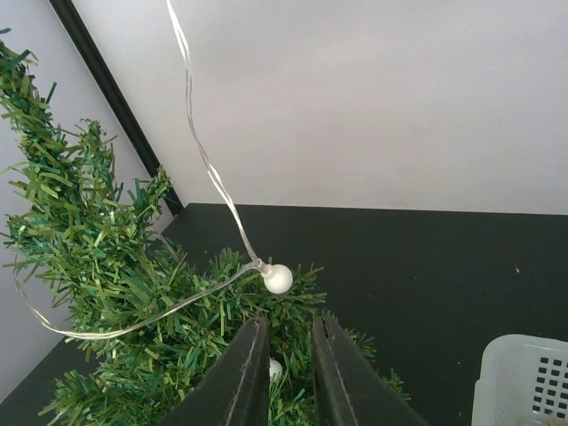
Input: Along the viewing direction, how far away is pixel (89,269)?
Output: 16.4 centimetres.
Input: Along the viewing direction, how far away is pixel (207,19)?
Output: 62.7 centimetres.
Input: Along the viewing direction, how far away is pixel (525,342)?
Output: 34.8 centimetres.
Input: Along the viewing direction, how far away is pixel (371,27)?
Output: 53.0 centimetres.
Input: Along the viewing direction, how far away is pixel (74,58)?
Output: 76.1 centimetres.
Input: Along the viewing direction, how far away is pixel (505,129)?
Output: 54.6 centimetres.
